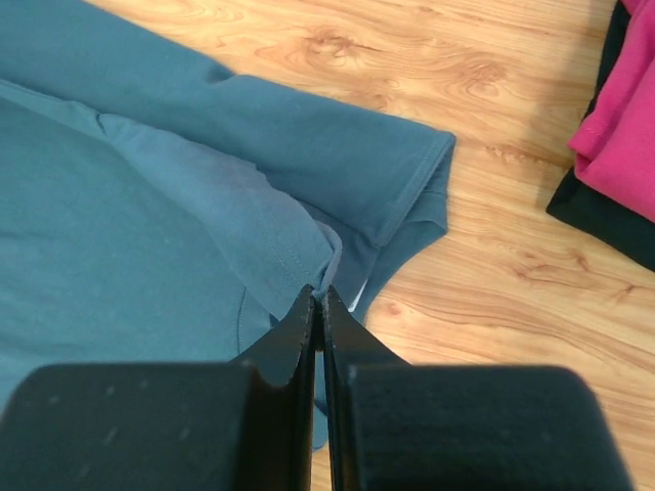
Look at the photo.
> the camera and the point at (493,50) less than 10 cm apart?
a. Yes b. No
b.
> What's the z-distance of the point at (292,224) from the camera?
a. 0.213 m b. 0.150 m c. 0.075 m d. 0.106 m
a.
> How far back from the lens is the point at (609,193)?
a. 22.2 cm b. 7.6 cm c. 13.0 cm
a.
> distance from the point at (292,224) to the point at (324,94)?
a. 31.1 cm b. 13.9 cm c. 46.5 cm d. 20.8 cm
b.
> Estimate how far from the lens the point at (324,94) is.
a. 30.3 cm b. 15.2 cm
a.
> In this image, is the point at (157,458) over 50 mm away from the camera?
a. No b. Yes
a.
